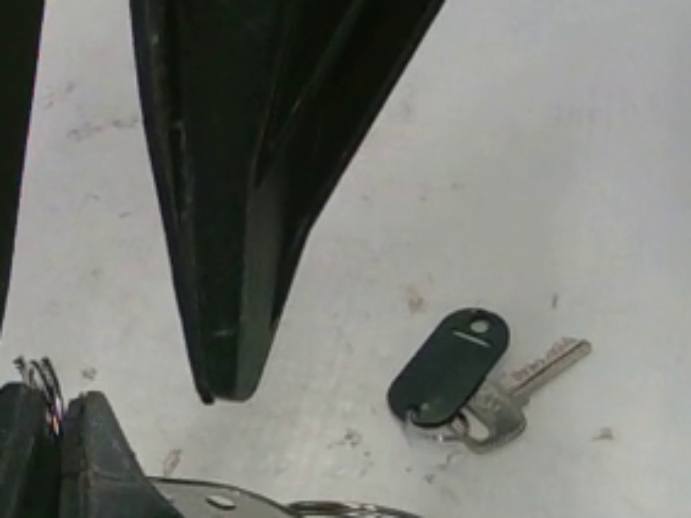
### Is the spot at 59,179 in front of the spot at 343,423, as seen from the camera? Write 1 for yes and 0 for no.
0

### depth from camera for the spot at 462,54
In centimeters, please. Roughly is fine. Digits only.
44

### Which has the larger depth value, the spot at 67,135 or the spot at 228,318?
spot at 67,135

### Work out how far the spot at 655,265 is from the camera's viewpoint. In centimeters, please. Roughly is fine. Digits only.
37

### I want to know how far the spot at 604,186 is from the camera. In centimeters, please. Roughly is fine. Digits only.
39

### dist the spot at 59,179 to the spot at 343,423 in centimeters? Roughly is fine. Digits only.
15

